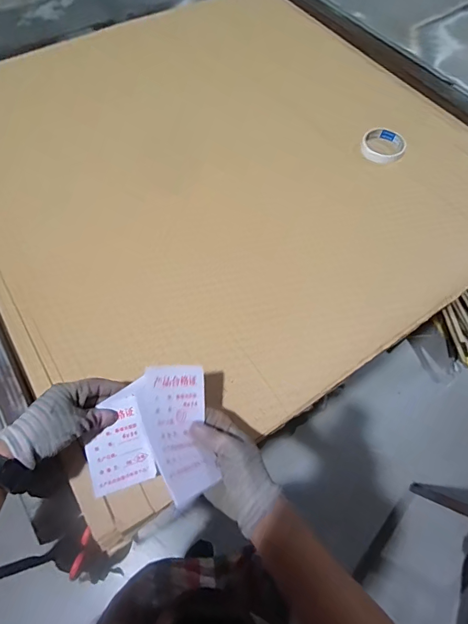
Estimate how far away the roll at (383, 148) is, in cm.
78.7
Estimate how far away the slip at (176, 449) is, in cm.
41.7
